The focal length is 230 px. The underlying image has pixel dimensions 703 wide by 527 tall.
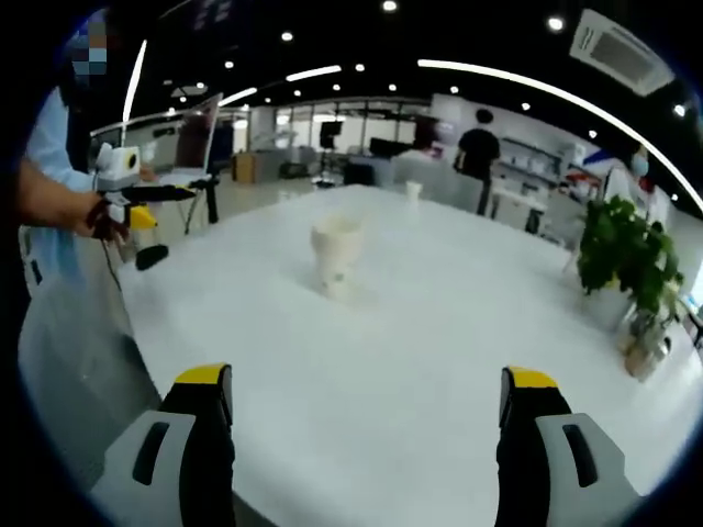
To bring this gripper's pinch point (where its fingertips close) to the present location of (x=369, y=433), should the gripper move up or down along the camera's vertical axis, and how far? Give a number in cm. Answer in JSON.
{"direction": "down", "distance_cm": 10.7}

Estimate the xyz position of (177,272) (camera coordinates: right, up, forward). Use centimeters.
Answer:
(-38.4, -1.4, 36.6)

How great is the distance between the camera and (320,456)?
0.513 feet

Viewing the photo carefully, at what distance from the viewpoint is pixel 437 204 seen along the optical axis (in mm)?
1067

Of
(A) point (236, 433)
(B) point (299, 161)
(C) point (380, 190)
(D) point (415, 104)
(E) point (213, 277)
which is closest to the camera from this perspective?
(A) point (236, 433)

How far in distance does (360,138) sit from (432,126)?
11.431 ft

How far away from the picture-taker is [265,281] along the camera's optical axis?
15.17 inches

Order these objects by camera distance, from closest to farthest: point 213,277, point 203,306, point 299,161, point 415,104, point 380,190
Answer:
point 203,306
point 213,277
point 380,190
point 415,104
point 299,161

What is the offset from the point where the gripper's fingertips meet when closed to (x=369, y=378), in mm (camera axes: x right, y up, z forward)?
(-5, -73, 117)

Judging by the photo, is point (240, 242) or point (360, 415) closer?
point (360, 415)

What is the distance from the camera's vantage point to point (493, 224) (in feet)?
3.021

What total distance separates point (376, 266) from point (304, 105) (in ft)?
21.104

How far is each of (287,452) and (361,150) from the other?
6.210 metres

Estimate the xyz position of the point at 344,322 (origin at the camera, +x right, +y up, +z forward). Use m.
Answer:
(-0.028, -0.080, 0.324)

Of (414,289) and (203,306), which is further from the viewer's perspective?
(414,289)

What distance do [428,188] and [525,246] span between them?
0.754 m

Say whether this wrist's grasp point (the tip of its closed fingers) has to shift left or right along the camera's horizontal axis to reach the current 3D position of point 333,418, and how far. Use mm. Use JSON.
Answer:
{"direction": "left", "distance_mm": 42}

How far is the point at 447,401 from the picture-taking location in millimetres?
220

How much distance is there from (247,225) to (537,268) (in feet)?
2.885

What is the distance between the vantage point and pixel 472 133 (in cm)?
193.6

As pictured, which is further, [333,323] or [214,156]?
[214,156]

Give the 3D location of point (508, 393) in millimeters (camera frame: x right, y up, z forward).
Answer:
(63, -56, 77)

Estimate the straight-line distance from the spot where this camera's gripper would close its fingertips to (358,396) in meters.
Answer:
0.128

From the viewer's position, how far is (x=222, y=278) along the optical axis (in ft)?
1.228

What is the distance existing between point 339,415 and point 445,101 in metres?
5.687

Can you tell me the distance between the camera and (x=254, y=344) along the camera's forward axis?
0.263m

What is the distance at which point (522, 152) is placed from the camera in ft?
11.554
